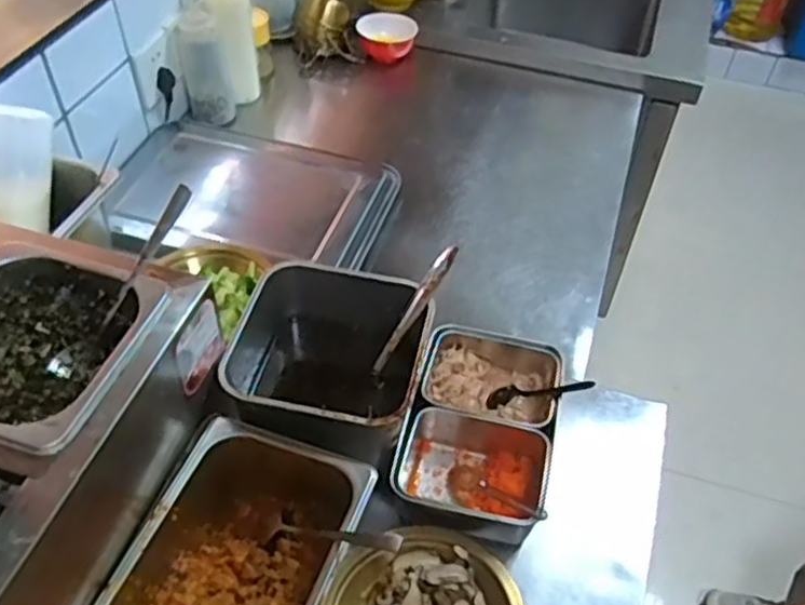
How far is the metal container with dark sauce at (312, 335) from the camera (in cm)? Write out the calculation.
Edge pixels: (236, 329), (419, 363)
Physical size ≈ 18.9 cm
Size in the image = √((419 - 236)² + (363 - 329)²) = 186 px
Focal length ≈ 750 px
Distance from the camera = focal length × physical size / size in the image = 750 × 18.9 / 186 = 76.2 cm
